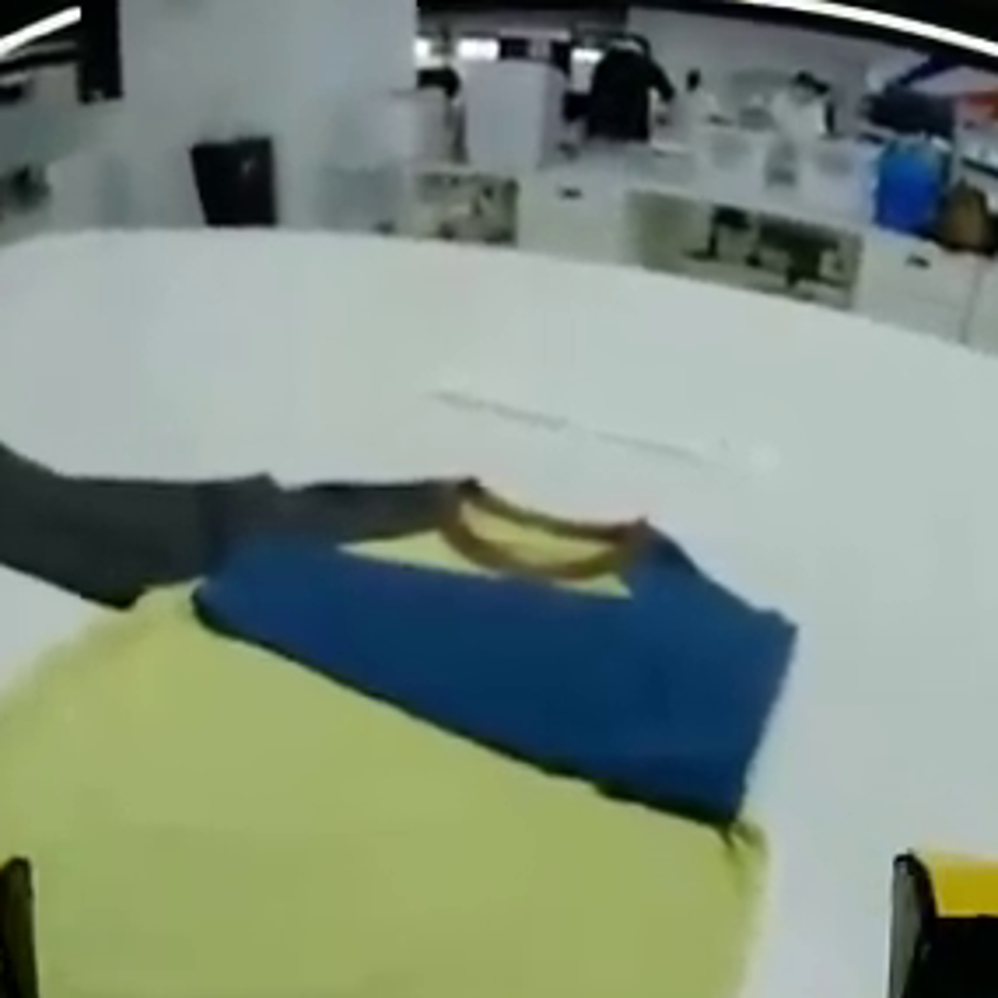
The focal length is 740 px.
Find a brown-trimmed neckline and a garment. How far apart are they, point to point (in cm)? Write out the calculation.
Brown-trimmed neckline: pixel (618, 541), depth ~ 45.2 cm
Garment: pixel (390, 985), depth ~ 22.8 cm
Difference across the image ~ 19.9 cm
Depth difference = 45.2 - 22.8 = 22.4 cm
Distance = sqrt(difference across the image**2 + depth difference**2) = sqrt(19.9**2 + 22.4**2) = 30.0 cm
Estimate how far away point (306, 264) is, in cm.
109.3
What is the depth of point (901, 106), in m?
4.61
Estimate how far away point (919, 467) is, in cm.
56.5
